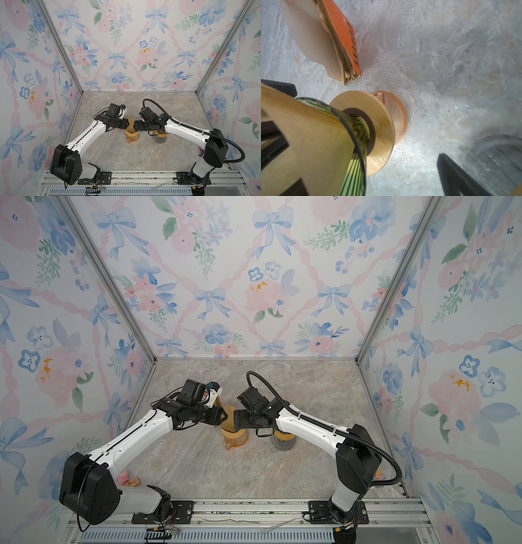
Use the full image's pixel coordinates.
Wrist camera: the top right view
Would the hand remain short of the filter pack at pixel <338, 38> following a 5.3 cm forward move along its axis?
yes

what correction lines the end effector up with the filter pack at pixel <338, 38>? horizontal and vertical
left by 7.1 cm / up by 8.2 cm

